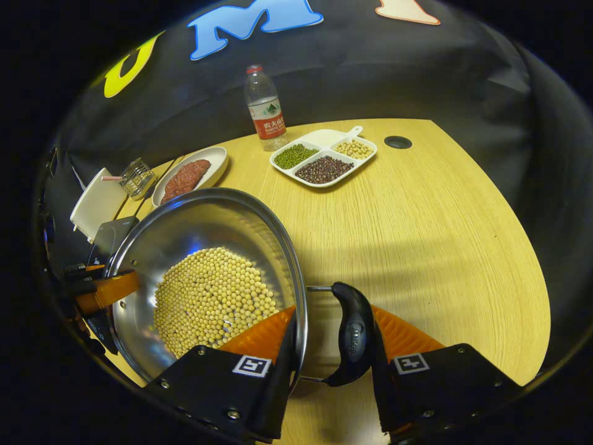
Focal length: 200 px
**Question:** Please report the distance between the lens and the spot at pixel (349, 136). Answer in centimetres.
**Answer:** Around 32.8 centimeters.

**Question:** The spot at pixel (491, 225) or the spot at pixel (205, 170): which one is farther away from the camera?
**Answer:** The spot at pixel (205, 170).

**Question:** Say whether the spot at pixel (183, 339) is located less than 9 centimeters from the camera that shot this. (Y/N)
**Answer:** N.

